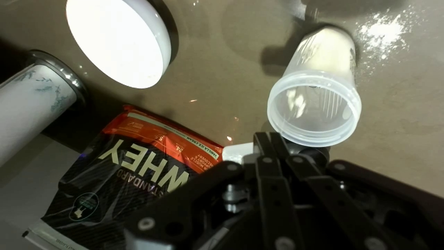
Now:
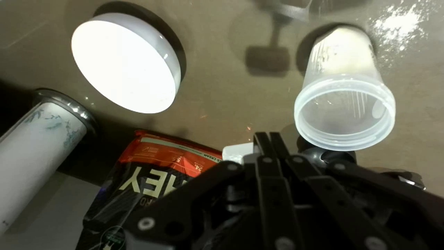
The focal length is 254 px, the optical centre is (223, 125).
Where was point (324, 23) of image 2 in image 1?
[313, 21]
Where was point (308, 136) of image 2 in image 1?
[277, 125]
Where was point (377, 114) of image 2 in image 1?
[346, 116]
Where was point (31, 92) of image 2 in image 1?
[26, 53]
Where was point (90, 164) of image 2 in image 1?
[76, 132]
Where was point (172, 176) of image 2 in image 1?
[152, 153]
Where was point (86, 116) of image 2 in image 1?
[77, 84]
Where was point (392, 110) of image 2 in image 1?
[356, 112]
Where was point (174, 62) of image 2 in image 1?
[165, 41]
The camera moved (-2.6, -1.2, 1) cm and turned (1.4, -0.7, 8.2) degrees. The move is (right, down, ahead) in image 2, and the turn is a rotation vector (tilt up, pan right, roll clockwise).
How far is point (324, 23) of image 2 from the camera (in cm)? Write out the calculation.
Same point in image 1: (313, 21)
Lens distortion: small
Corrected for the turn = (313, 21) rotated by (-1.4, 0.7, -8.2) degrees = (300, 16)
Parallax in x = 300 - 324 = -24 px
Pixels from centre = 300 - 223 = 77 px
Depth = (focal length * move right - pixels from centre * move ahead) / parallax = (254 * (-2.6) - 77 * 1) / (-24) = (-660.4 - 77) / (-24) = -737.4 / (-24) = 30.7 cm
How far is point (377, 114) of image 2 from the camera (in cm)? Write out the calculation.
Same point in image 1: (346, 116)
Lens distortion: small
Corrected for the turn = (346, 116) rotated by (-1.4, 0.7, -8.2) degrees = (348, 104)
Parallax in x = 348 - 377 = -29 px
Pixels from centre = 348 - 223 = 125 px
Depth = (focal length * move right - pixels from centre * move ahead) / parallax = (254 * (-2.6) - 125 * 1) / (-29) = (-660.4 - 125) / (-29) = -785.4 / (-29) = 27.1 cm
